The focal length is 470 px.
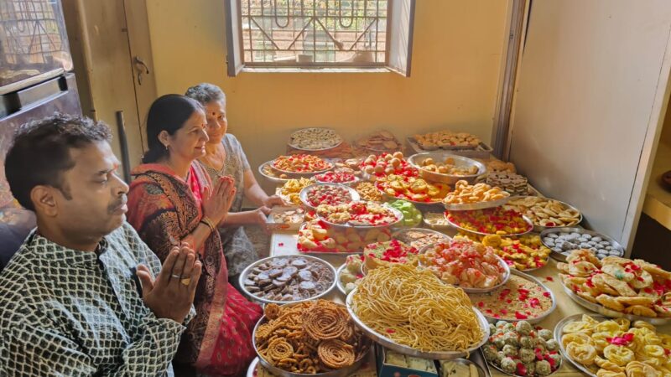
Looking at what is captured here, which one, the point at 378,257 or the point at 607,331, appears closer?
the point at 607,331

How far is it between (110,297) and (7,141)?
2.65ft

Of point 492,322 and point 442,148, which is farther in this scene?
point 442,148

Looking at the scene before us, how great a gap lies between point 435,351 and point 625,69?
248 centimetres

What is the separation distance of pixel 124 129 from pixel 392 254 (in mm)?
2488

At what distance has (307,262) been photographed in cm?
289

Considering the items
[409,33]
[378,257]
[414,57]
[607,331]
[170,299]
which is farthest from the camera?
[414,57]

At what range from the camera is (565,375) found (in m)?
2.09

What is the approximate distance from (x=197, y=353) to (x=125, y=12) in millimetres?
3069

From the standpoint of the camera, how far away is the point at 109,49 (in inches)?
144

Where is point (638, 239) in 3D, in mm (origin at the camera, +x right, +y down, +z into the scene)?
(2641, 442, 4105)

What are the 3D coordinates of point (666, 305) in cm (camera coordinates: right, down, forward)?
(171, 60, 243)

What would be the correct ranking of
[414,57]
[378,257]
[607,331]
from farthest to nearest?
[414,57], [378,257], [607,331]

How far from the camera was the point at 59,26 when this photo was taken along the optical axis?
99.7 inches

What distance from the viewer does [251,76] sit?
488 cm

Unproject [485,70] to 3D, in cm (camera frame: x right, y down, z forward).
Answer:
(160, -126, 505)

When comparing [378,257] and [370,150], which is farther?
[370,150]

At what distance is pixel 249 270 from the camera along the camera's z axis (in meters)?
2.79

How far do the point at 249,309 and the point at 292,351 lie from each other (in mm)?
774

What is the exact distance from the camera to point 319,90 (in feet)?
16.4

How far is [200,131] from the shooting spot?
2742 millimetres

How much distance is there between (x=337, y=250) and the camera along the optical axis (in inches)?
119

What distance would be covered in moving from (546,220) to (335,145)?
213 centimetres
